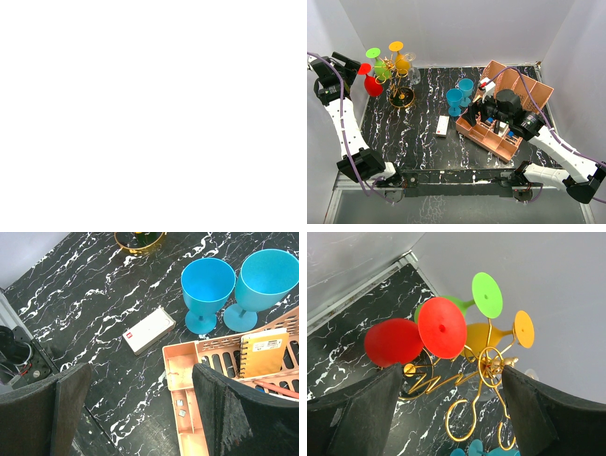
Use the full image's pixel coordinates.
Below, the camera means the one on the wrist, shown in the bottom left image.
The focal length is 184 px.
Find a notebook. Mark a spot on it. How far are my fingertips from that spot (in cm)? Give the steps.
Where the fingertips would meet: at (139, 366), depth ~ 14.9 cm
Notebook: at (264, 353), depth ~ 34.3 cm
Forward = object depth - fingertip depth = 34.3 - 14.9 = 19.4 cm
Right of the fingertips ~ 22.3 cm
Down from the fingertips ~ -0.3 cm
Distance = sqrt(forward**2 + right**2 + down**2) = sqrt(19.4**2 + 22.3**2 + (-0.3)**2) = 29.6 cm
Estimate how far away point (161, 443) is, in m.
0.385
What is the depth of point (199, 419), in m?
0.375
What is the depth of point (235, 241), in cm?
49.4
